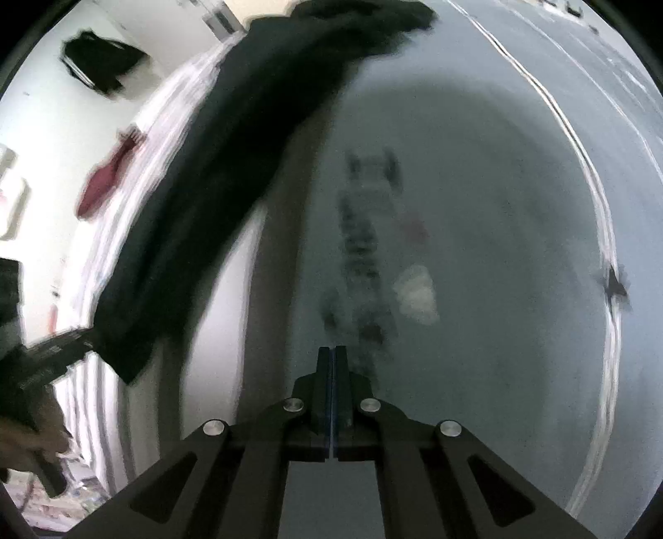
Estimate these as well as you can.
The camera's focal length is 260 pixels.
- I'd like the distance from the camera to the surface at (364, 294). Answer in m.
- Roughly 0.161 m from the viewpoint.
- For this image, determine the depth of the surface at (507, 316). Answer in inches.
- About 5.0 in from the camera.
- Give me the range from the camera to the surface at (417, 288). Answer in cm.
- Estimated at 15.1 cm.
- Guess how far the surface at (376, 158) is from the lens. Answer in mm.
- I'd estimate 187 mm.
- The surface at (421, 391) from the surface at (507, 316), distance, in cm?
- approx 6.9 cm
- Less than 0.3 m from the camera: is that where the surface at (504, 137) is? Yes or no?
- yes
